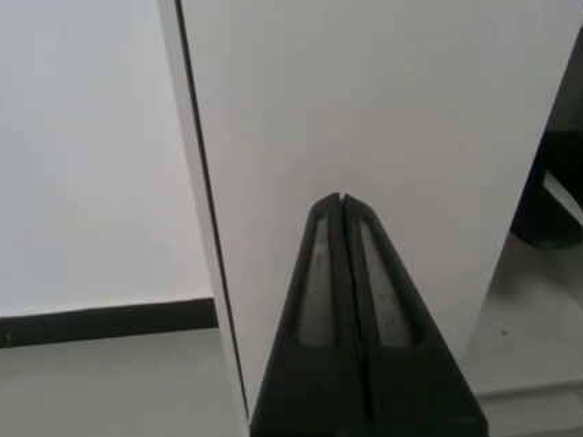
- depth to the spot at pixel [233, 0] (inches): 8
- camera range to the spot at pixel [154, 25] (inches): 18
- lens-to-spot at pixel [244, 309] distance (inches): 13
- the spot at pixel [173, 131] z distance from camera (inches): 21
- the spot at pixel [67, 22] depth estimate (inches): 18
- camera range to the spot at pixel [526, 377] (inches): 20
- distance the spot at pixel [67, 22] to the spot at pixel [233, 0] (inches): 13
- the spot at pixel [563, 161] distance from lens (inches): 20
